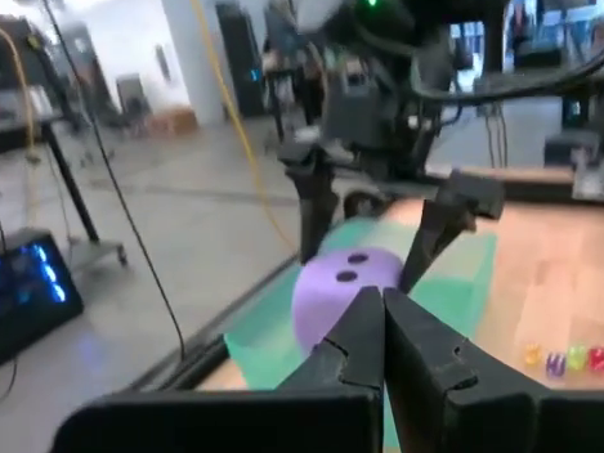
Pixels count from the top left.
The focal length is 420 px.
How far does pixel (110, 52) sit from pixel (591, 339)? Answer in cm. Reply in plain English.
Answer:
The actual distance between pixel (591, 339) and pixel (110, 52) is close to 655 centimetres.
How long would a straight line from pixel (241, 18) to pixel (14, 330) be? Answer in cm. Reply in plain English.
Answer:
As the crow flies, pixel (241, 18) to pixel (14, 330) is 434 centimetres.
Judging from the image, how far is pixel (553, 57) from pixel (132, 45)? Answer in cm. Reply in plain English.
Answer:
Taking depth into account, pixel (553, 57) and pixel (132, 45) are 596 centimetres apart.
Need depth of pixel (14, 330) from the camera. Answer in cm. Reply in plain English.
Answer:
Relative to the camera, pixel (14, 330) sits at a depth of 215 centimetres.
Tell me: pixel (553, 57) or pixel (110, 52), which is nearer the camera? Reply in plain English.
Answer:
Comparing pixel (553, 57) with pixel (110, 52), the nearer to the camera is pixel (553, 57).
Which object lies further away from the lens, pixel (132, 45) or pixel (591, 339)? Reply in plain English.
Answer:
Between pixel (132, 45) and pixel (591, 339), the object deeper in the scene is pixel (132, 45).
